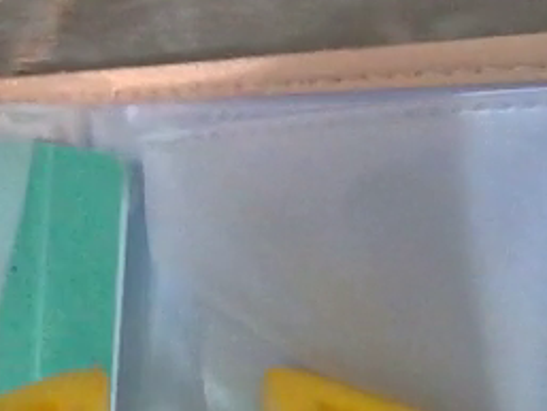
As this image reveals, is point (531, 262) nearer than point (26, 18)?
Yes

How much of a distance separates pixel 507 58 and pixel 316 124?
0.071 feet

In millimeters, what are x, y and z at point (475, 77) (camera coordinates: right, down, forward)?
(21, -13, 88)

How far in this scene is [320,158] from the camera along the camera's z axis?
0.095m

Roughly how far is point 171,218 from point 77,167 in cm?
1.5

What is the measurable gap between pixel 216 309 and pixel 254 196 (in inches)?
0.58

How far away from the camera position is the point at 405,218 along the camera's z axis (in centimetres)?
9.0

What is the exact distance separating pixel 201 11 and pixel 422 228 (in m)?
0.038

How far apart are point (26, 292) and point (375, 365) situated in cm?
4.9

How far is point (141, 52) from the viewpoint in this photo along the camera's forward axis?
10.6 cm

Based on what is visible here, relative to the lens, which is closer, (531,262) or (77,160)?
(531,262)

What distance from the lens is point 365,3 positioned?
9.2 cm

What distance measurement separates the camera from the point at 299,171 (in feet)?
0.315

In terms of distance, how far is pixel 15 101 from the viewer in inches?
4.60

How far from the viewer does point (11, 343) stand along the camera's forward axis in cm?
11.5

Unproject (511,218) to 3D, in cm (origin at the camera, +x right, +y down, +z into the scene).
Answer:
(2.3, 0.1, 8.5)

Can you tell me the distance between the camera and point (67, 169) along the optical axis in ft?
0.360

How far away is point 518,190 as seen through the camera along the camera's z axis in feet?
0.279

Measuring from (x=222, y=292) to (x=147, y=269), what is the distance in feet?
0.036

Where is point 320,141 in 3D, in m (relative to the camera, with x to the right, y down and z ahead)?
(0.005, -0.007, 0.095)
